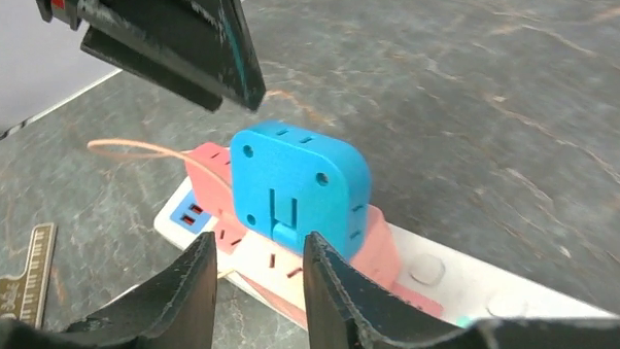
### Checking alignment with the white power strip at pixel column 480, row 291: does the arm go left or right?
right

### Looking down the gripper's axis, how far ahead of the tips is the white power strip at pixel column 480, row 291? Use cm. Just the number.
2.1

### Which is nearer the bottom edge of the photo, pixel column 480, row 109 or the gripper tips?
the gripper tips

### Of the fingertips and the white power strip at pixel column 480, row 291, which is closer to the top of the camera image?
the fingertips

